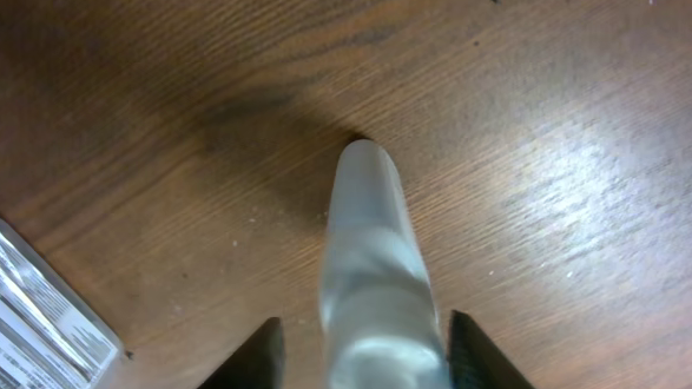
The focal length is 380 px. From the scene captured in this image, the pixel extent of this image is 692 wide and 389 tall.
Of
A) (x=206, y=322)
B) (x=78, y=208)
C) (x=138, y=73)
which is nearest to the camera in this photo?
(x=138, y=73)

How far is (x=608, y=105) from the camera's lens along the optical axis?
0.177m

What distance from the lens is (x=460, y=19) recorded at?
0.163 meters

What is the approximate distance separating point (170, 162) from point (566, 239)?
0.683 ft

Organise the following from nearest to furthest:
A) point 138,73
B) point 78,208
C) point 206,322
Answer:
point 138,73 → point 78,208 → point 206,322

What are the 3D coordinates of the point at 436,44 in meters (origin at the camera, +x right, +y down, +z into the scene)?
(0.040, -0.066, 0.167)

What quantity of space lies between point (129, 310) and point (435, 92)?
203 millimetres

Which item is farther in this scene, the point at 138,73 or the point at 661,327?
the point at 661,327

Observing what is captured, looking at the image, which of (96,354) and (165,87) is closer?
(165,87)

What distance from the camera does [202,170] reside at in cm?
18.7

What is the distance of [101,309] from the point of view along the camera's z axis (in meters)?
0.217

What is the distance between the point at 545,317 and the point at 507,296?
1.17 inches

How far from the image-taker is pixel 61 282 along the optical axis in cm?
20.6

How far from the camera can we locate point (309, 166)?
18.7 cm

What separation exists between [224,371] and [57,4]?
17.4 centimetres

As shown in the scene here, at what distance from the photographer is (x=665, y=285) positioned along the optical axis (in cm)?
21.5

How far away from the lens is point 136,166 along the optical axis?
0.609 feet

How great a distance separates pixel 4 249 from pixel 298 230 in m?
0.143

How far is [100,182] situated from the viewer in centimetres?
18.8

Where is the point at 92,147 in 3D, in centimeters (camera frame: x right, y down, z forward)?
(-12.0, -2.2, 18.2)

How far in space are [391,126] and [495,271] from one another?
0.333 ft

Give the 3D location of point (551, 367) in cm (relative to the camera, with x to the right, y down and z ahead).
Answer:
(13.0, 10.9, 23.7)

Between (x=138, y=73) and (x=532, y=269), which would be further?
(x=532, y=269)
